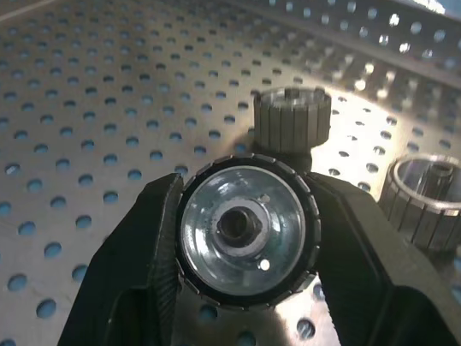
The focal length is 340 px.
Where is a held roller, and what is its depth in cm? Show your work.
Location: (244, 234)
Edges: (248, 155), (248, 307)
Size in pixels = 307 - 155 = 152 px
Physical size ~ 4.1 cm
Depth = focal length * physical size / size in pixels = 340 * 4.1 / 152 = 9.2 cm
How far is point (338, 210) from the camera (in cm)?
8.0
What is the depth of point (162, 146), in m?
0.179
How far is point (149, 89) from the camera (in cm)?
21.3
